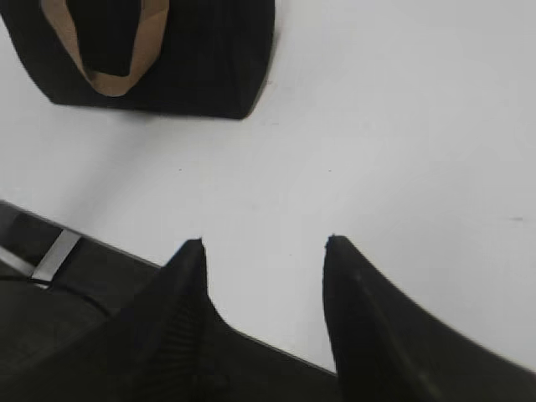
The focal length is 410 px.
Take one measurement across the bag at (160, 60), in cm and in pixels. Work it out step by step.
Physical size ≈ 26.5 cm
Opposite edges: (20, 60), (270, 60)
Size in pixels = 270 − 20 = 250 px
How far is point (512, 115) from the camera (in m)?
0.387
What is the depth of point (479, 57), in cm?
42.8
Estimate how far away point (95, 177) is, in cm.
41.4
